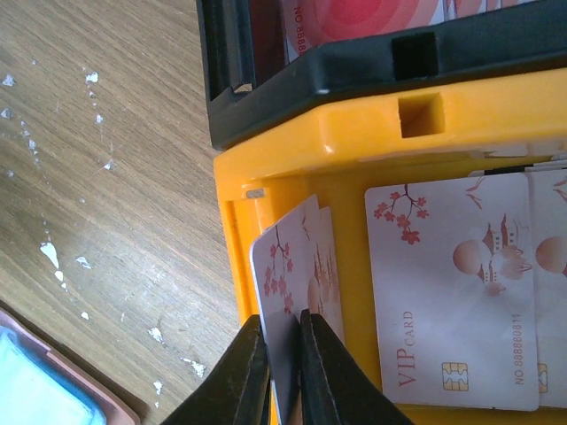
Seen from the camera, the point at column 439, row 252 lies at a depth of 12.4 cm.
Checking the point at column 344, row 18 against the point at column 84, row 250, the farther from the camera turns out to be the point at column 84, row 250.
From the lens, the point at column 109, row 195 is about 15.9 cm away.
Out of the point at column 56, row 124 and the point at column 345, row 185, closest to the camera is the point at column 345, row 185.
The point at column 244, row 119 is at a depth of 7.8 cm.
